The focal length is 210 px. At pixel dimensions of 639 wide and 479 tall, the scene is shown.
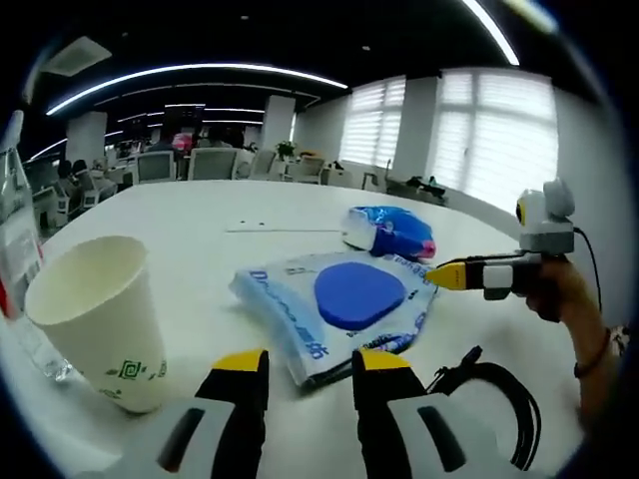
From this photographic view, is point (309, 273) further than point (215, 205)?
No

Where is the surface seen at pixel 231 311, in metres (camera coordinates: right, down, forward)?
(-0.075, 0.052, 0.165)

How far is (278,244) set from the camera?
302mm

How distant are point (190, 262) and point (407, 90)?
381.8cm

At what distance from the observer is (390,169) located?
2982 mm

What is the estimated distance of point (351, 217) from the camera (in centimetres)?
32.7

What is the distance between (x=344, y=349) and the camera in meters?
0.134

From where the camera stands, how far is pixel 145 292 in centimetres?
6.4

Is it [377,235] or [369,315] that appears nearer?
[369,315]

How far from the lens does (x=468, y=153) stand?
1.776m

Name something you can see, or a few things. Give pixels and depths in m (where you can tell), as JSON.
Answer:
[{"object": "white paper cup", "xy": [100, 319]}, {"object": "coiled black cable", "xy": [499, 376]}, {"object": "white table", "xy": [200, 215], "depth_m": 0.370}, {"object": "clear water bottle", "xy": [15, 230]}, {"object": "blue plastic packet", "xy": [392, 232], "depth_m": 0.285}]

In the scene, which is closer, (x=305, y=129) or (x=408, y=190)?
(x=408, y=190)

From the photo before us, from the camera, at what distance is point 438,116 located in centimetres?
205.8

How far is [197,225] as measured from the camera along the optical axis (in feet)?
1.054

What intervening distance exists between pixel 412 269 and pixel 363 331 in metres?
0.132

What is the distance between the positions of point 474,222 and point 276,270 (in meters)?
1.379

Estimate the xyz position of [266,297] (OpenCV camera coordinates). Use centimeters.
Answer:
(-3.9, 3.4, 15.0)

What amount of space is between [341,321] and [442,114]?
122.44 inches
